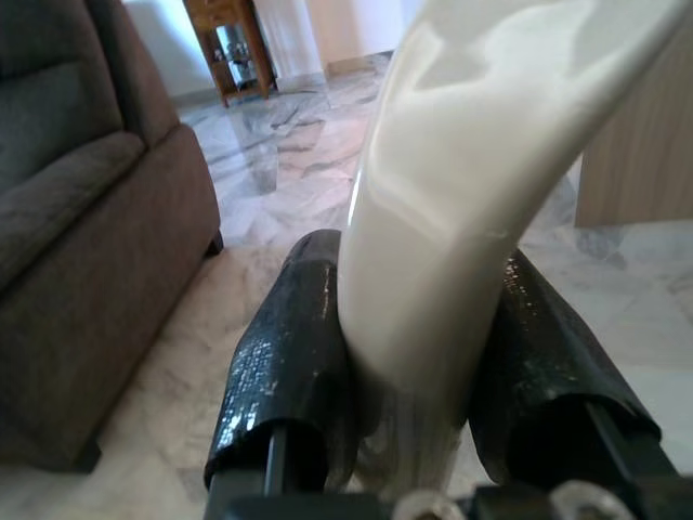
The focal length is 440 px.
Operator: Estimate the distance between the camera and point (681, 95). [cm]
Robot: 95.5cm
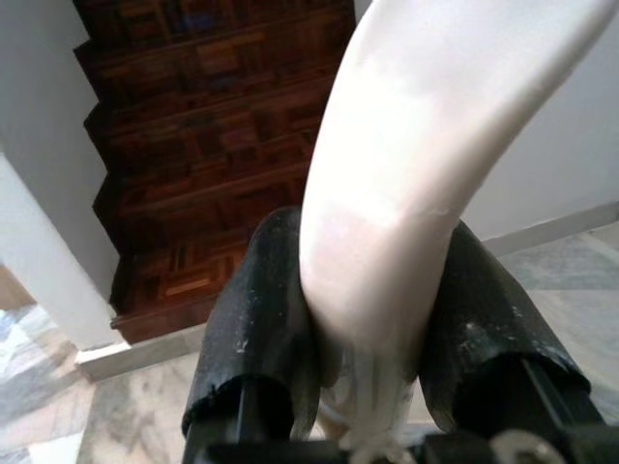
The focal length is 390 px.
Operator: Estimate the distance between the camera and point (178, 382). [cm]
Robot: 99.8cm
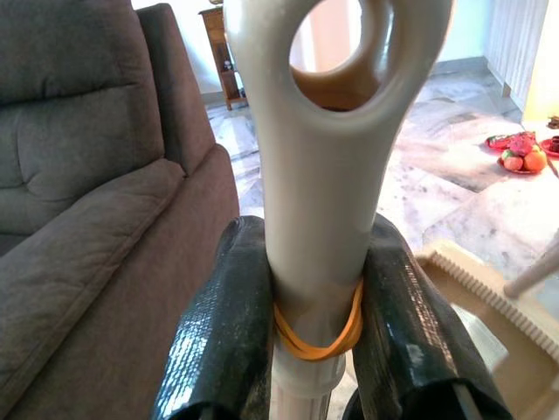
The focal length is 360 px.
Operator: Estimate the distance between the camera and point (53, 308). [cm]
Robot: 52.2cm
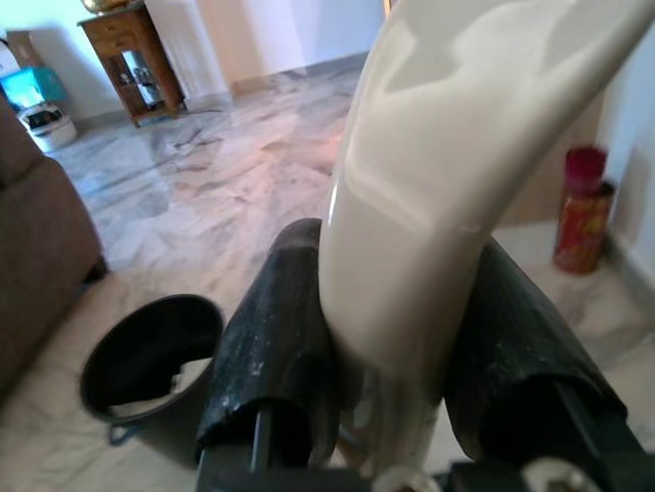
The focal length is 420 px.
Operator: Estimate the distance between the camera and point (615, 476). [cm]
Robot: 6.9cm
